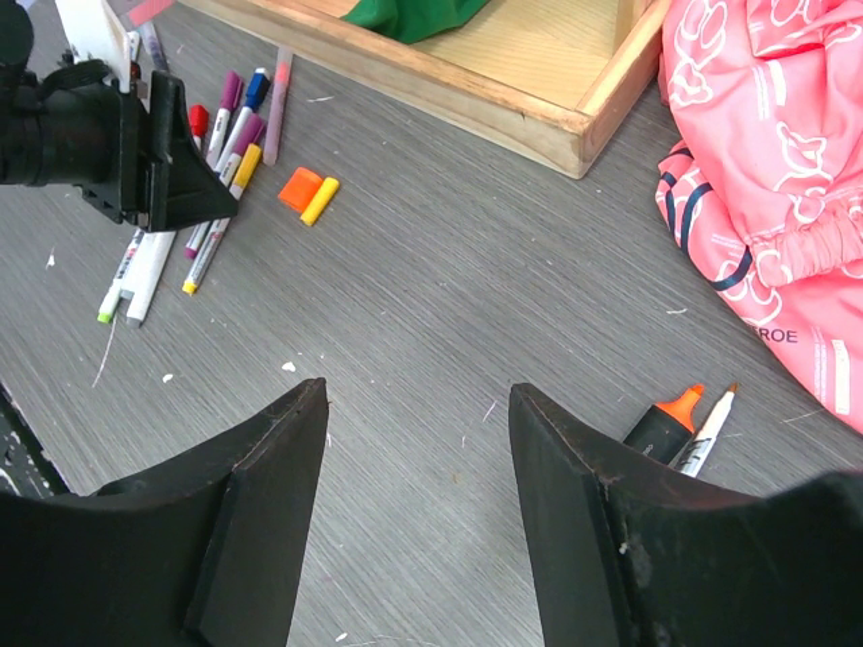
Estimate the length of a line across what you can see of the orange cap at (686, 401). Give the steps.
True span ≈ 2.6 cm
Edge pixels: (674, 418), (699, 384)
Span in pixels = sqrt((699 - 674)^2 + (418 - 384)^2) = 42 px
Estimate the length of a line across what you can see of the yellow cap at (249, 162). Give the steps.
True span ≈ 3.8 cm
Edge pixels: (239, 185), (257, 146)
Span in pixels = sqrt((257 - 239)^2 + (185 - 146)^2) = 43 px
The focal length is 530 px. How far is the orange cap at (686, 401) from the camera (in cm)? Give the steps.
Distance from the camera = focal length * true span / span in pixels = 530 * 2.6 / 42 = 32.8 cm
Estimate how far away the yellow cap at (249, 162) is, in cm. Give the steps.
Distance from the camera = focal length * true span / span in pixels = 530 * 3.8 / 43 = 46.8 cm
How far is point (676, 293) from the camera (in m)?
0.34
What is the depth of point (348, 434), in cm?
37.0
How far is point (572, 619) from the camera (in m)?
0.09
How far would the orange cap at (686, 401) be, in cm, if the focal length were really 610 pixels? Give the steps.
Distance from the camera = focal length * true span / span in pixels = 610 * 2.6 / 42 = 37.8 cm
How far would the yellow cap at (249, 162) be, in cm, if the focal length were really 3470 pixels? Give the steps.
Distance from the camera = focal length * true span / span in pixels = 3470 * 3.8 / 43 = 306.7 cm
